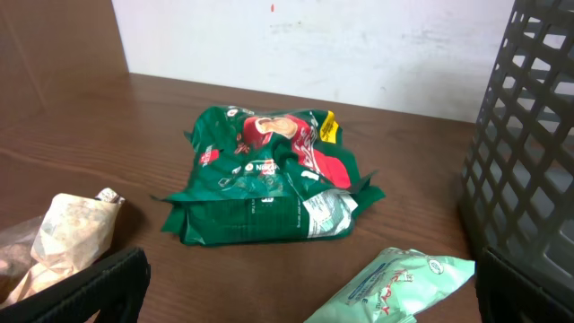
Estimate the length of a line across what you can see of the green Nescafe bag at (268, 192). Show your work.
True size ≈ 14.9 cm
Edges: (264, 114), (271, 242)
Size in pixels = √((271 − 264)² + (242 − 114)²) = 128 px
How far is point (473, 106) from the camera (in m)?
0.56
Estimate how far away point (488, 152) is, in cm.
30.3
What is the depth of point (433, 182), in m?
0.41
